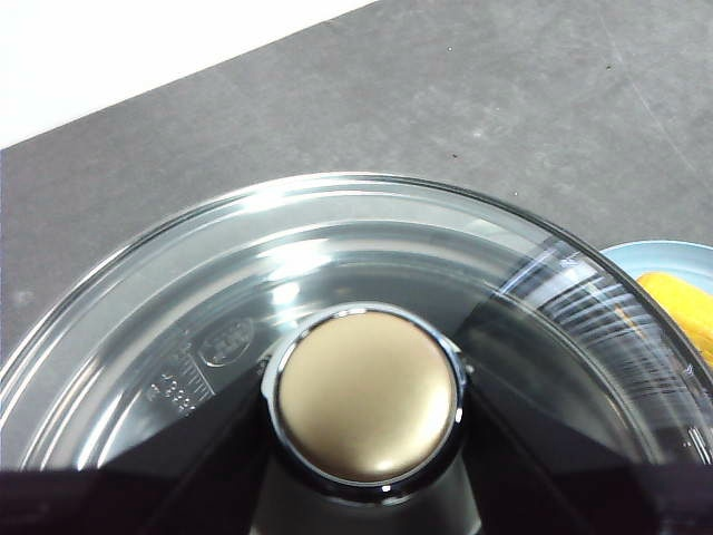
- Seen from the camera, which is farther off, the surface at 286,144 or the surface at 20,292?
= surface at 286,144
- Looking at this photo, what's the depth of the surface at 124,70, in metres? A rough figure will do. Just the number.
= 0.54
- What is the depth value of the surface at 294,357, in metres? A rough figure will do. Just the number.
= 0.10
- How distant is the surface at 191,372 from the surface at 20,292, in metres? A rough figure will do. Just the number.
= 0.33
- In this picture, how far from the camera is the surface at 456,402, in metres? A rough figure will do. Just the number.
= 0.10
